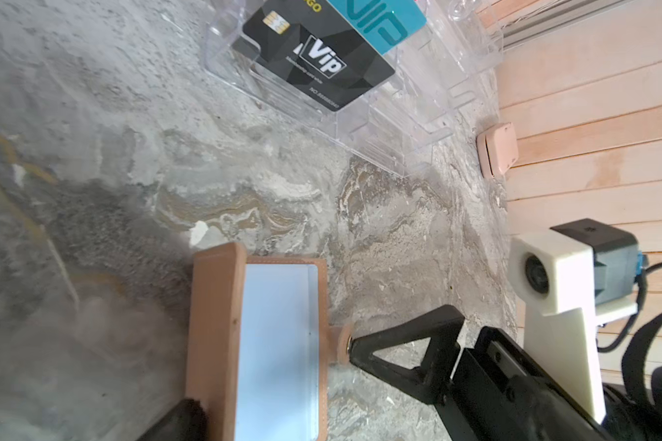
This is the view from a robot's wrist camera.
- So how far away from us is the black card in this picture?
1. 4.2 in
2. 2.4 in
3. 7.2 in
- 3.
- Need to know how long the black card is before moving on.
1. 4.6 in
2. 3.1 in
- 2.
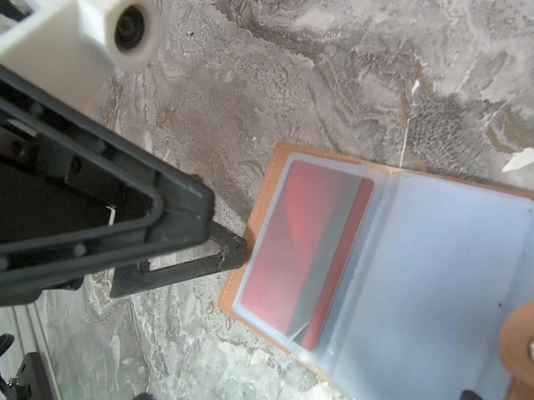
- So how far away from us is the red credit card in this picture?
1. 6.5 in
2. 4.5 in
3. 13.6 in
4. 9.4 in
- 1.
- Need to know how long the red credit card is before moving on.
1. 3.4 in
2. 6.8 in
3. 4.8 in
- 1.
